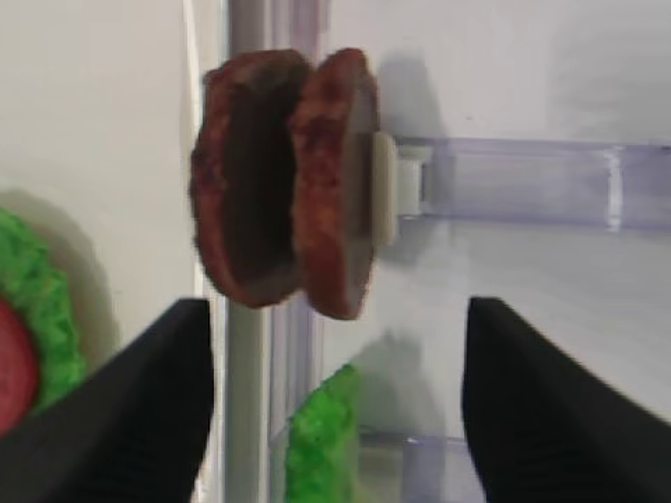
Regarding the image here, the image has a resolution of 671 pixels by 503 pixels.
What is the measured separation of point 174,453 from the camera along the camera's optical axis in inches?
3.94

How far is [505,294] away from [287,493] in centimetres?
12.2

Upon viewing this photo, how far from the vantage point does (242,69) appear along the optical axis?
202mm

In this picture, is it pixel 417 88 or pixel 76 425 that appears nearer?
pixel 76 425

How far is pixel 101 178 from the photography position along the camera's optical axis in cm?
30.1

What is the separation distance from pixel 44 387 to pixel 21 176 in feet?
0.307

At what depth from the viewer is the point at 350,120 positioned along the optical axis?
19.3cm

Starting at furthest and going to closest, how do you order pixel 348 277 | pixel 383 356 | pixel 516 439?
pixel 383 356 → pixel 348 277 → pixel 516 439

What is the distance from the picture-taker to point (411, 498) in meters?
0.300

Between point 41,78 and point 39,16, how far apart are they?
2.7 cm

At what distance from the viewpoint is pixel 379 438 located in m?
0.297

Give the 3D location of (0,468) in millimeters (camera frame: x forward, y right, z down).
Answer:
(70, -33, 21)

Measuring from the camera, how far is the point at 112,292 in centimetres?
30.9

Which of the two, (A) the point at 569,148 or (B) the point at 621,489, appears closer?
(B) the point at 621,489

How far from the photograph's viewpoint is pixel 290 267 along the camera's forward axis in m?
0.236

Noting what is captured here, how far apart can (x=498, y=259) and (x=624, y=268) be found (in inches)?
1.87

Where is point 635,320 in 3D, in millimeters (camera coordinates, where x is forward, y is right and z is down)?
(270, 117, 27)

